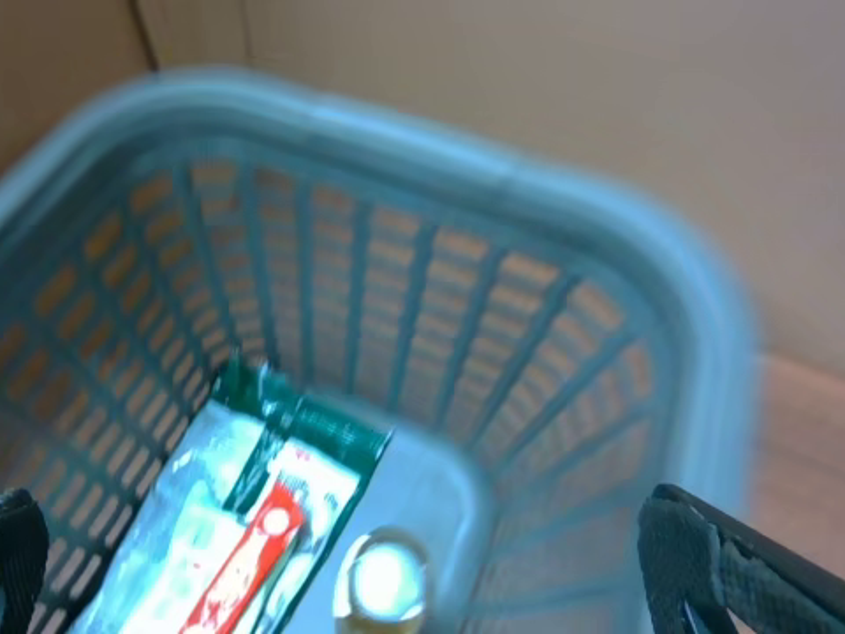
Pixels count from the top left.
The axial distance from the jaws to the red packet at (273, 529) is 7.8in.
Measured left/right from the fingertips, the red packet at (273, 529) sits 1.7in left.
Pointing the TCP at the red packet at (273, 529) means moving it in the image down.
